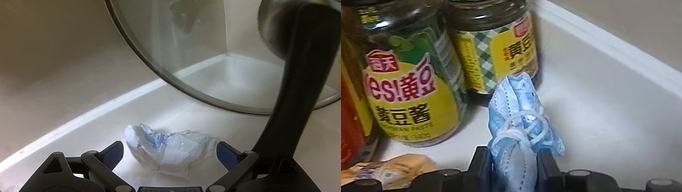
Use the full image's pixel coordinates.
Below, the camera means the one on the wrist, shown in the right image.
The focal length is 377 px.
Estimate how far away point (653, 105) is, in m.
0.21
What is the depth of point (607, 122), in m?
0.26
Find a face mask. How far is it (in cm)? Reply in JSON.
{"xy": [513, 148], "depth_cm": 14.7}
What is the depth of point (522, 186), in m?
0.13
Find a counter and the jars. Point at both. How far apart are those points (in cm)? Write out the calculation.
Counter: at (626, 108), depth ≈ 23.8 cm
Jars: at (404, 46), depth ≈ 21.4 cm
Gap in the image plane ≈ 14.3 cm
Depth gap = 23.8 − 21.4 = 2.4 cm
Straight-line distance = √(gap in the image plane² + depth gap²) = √(14.3² + 2.4²) = 14.5 cm
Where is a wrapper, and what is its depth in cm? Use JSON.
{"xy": [393, 167], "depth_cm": 17.6}
